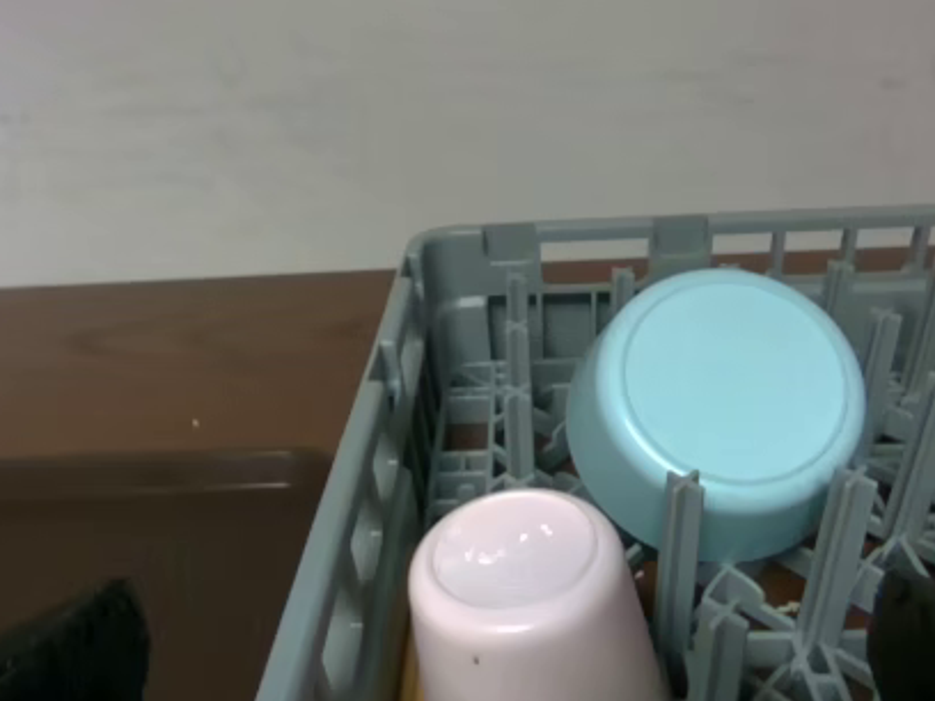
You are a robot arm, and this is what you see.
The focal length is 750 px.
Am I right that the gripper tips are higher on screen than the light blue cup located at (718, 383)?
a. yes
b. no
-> b.
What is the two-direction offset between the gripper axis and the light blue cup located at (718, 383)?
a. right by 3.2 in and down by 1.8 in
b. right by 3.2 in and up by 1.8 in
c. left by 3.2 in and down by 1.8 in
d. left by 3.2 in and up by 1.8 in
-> a.
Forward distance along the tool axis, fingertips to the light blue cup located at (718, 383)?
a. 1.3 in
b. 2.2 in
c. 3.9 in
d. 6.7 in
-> d.
